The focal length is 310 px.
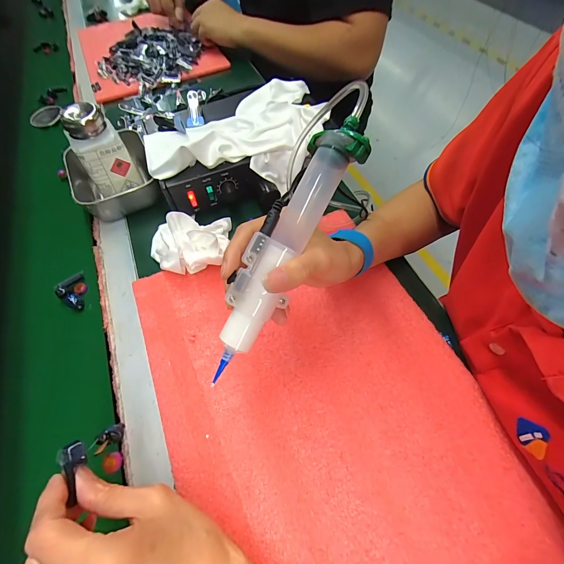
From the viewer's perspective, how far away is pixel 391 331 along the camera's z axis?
0.305 m

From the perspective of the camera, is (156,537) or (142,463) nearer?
(156,537)

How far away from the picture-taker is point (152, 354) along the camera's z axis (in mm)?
300

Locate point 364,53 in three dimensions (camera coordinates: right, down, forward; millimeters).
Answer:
(157, -437, 589)

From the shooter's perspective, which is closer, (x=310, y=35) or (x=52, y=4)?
(x=310, y=35)

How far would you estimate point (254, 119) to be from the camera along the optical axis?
39.4 centimetres

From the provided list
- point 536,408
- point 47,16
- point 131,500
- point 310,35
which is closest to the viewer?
point 131,500

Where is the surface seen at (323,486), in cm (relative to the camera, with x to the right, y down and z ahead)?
(3.3, 16.0, 24.0)

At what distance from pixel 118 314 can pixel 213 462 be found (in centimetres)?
18.7

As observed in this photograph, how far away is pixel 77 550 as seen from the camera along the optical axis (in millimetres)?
142

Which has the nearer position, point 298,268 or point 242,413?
point 298,268

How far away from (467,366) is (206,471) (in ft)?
0.811

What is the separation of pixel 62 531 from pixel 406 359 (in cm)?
26.8

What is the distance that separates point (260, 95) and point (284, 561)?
50.3 cm

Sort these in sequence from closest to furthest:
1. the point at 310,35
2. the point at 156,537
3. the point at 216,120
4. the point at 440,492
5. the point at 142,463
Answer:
the point at 156,537 → the point at 440,492 → the point at 142,463 → the point at 216,120 → the point at 310,35

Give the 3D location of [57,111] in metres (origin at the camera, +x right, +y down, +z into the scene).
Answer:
(-0.233, -0.177, 0.319)

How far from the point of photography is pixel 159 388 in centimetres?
28.3

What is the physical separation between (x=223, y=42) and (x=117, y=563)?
0.742 metres

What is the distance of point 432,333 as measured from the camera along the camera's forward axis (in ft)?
0.990

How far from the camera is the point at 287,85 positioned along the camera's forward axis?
0.423m

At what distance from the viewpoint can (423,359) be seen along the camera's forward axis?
0.289 metres

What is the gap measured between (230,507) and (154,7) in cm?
92.9

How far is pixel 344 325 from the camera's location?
31.0 centimetres
